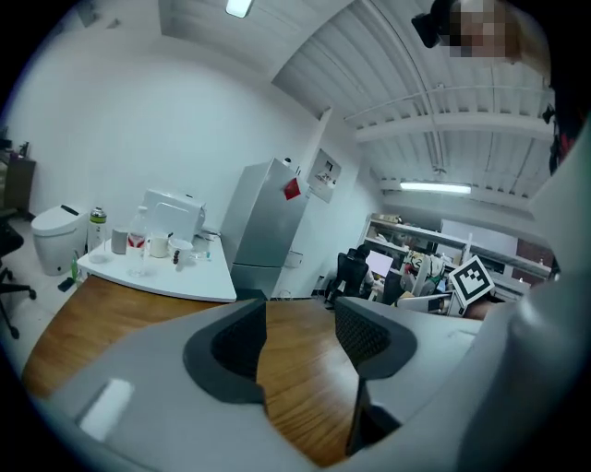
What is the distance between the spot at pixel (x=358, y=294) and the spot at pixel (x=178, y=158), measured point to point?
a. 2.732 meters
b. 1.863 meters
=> a
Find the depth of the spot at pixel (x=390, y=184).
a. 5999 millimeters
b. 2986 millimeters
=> b
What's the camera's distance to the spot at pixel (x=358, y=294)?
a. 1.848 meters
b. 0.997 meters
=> a
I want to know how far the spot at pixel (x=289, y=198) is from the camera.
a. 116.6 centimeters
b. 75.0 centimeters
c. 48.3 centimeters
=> a
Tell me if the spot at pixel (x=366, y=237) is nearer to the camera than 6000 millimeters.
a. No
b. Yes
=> b
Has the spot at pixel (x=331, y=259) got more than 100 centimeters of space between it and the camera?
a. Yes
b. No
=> a
